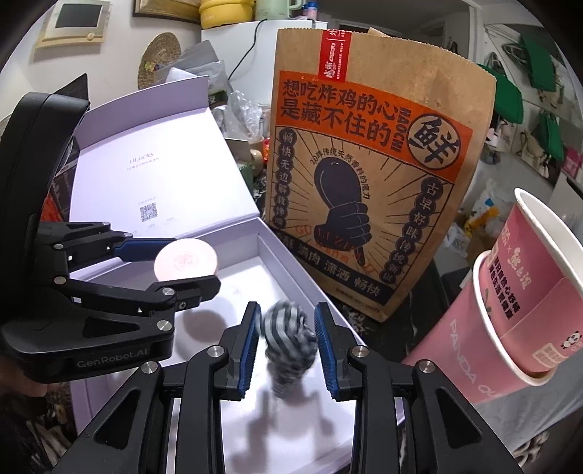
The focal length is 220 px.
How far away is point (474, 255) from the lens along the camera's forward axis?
1162 mm

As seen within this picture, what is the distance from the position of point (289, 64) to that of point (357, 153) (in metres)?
0.083

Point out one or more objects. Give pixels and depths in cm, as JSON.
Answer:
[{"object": "blurred black-and-white checked fabric scrunchie", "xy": [290, 341], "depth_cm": 9.7}, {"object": "round pale pink compact", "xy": [186, 260], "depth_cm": 15.3}, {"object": "open lavender cardboard box", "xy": [292, 270], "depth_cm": 19.7}]

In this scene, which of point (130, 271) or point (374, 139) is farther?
point (130, 271)

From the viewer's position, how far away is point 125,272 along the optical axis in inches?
7.09

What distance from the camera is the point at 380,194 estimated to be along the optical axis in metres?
0.144

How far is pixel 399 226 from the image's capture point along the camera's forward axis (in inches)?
5.75

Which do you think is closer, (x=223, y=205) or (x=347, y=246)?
(x=347, y=246)

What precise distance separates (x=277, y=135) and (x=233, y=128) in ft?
0.735

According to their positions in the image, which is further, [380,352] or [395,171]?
[380,352]

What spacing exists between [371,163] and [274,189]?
9.3 centimetres

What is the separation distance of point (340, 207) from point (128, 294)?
154 mm

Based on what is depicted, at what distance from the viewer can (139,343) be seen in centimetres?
7.0

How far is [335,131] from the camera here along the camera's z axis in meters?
0.138

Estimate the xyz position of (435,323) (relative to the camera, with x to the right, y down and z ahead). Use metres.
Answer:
(0.167, 0.084, 0.203)

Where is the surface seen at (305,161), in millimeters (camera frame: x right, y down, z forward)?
(14, -69, 167)

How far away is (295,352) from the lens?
95mm

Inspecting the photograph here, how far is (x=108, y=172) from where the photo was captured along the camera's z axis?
20.5 cm
